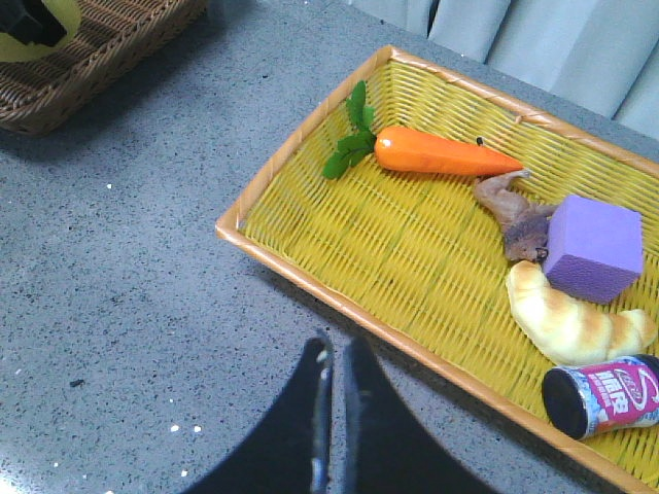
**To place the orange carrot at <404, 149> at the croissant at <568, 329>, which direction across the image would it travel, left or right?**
right

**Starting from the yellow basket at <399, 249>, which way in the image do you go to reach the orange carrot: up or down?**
up

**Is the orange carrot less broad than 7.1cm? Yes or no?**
yes

